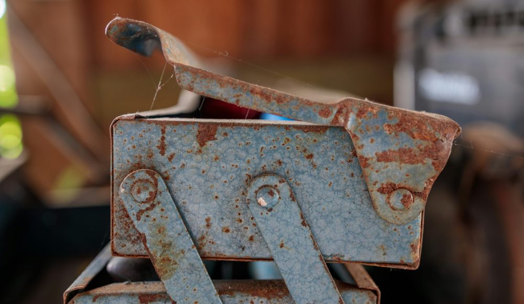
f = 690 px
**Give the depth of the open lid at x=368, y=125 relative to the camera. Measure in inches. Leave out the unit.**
8.9

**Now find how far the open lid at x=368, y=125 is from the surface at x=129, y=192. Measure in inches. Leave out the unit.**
3.2

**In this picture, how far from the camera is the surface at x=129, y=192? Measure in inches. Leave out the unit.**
9.1

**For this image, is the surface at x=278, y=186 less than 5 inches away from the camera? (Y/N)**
N

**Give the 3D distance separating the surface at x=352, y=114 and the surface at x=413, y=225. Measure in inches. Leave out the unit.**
1.7

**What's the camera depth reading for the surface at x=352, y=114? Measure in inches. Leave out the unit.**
8.9

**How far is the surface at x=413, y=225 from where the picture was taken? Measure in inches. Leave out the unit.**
9.2

